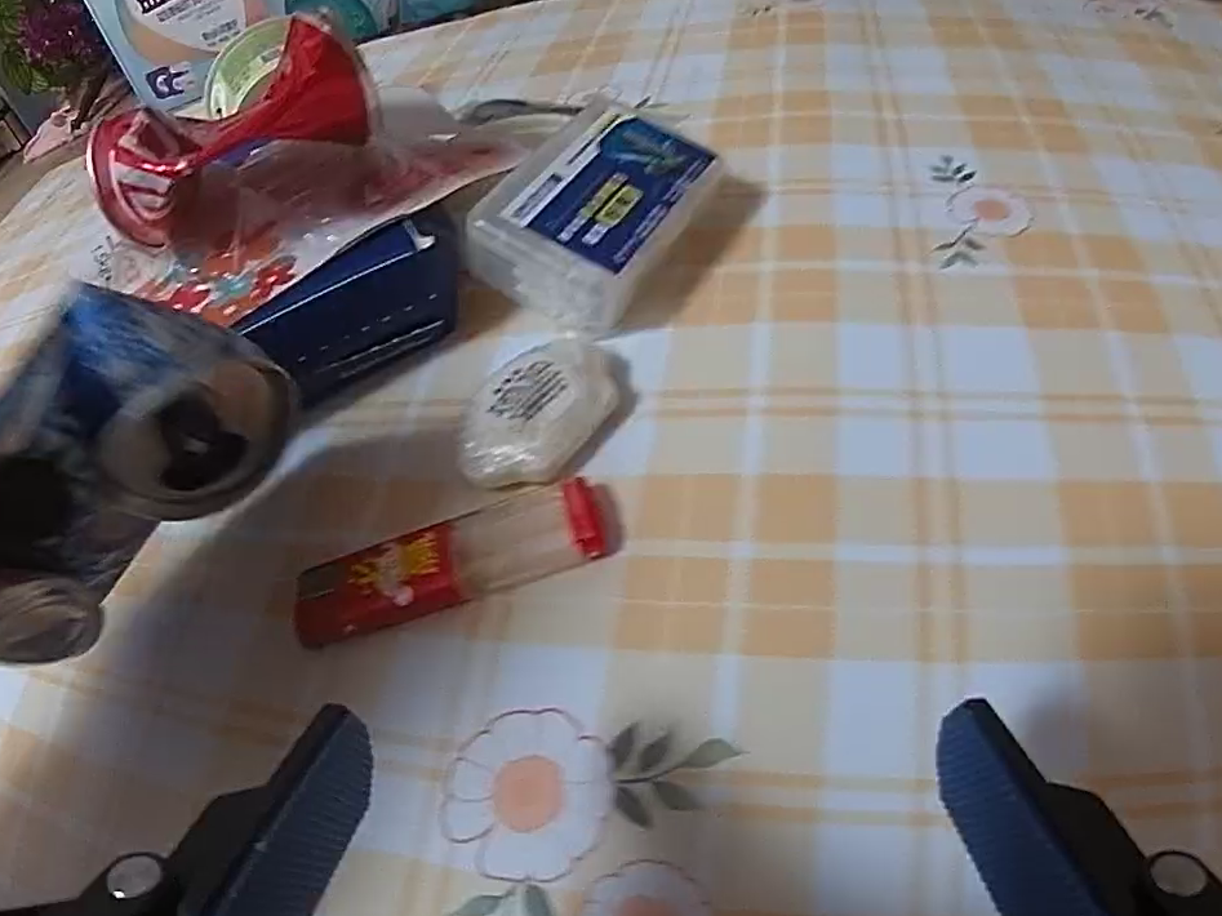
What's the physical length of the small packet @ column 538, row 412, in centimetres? I'd guess 5.0 centimeters.
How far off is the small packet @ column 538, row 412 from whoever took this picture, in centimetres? Depth: 21.0 centimeters.
